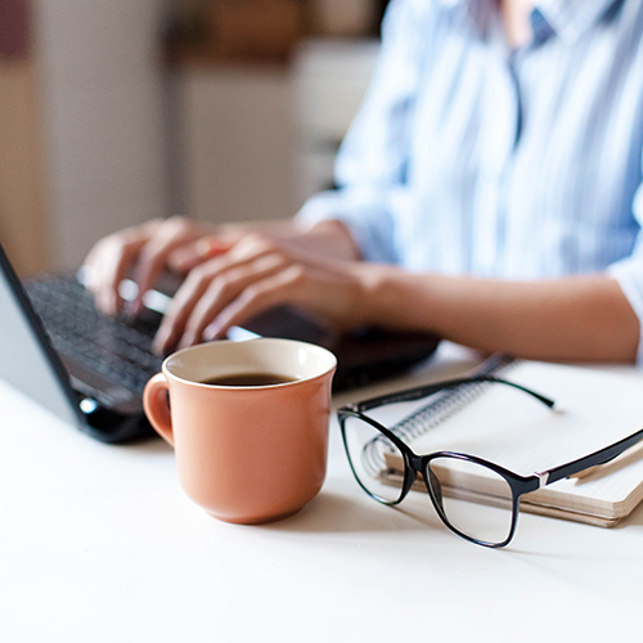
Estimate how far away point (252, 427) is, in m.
0.442
